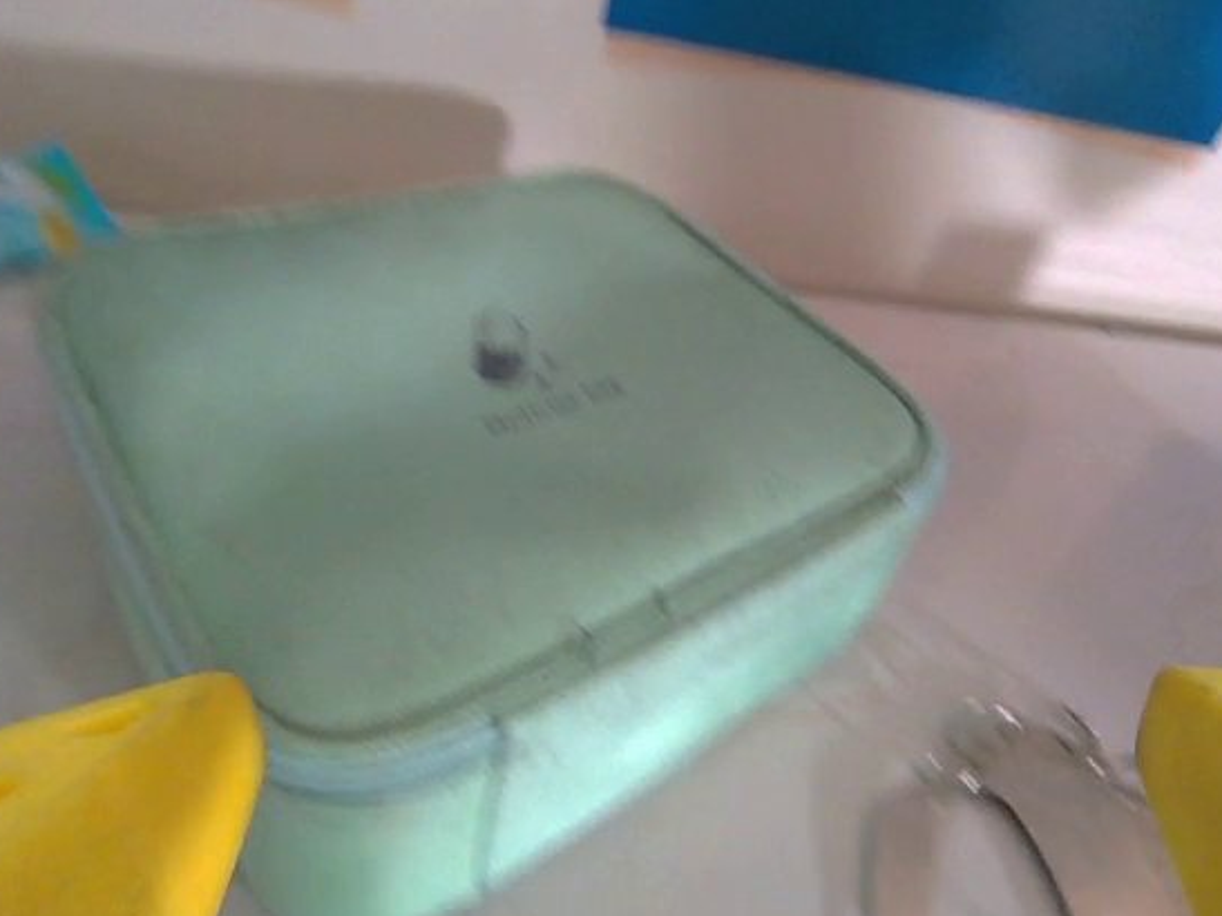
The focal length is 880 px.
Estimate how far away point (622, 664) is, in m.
0.222
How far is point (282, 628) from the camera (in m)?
0.197
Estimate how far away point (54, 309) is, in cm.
25.9
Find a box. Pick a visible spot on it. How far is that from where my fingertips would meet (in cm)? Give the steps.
Where the fingertips would meet: at (697, 716), depth ≈ 9.4 cm
Box: at (481, 459), depth ≈ 25.9 cm
Forward = object depth − fingertip depth = 25.9 − 9.4 = 16.5 cm
Right of the fingertips ≈ -6.1 cm
Down from the fingertips ≈ -1.4 cm
Straight-line distance = √(forward² + right² + down²) = √(16.5² + (-6.1)² + (-1.4)²) = 17.6 cm
